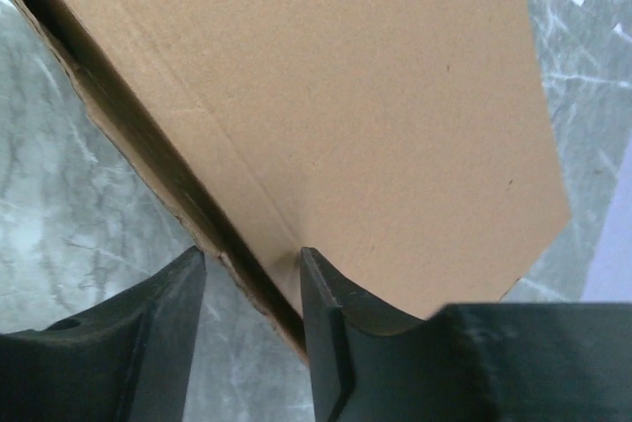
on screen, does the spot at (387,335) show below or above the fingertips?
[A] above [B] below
B
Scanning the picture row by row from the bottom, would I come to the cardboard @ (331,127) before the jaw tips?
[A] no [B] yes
A
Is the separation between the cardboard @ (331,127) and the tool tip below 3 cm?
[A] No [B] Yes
A
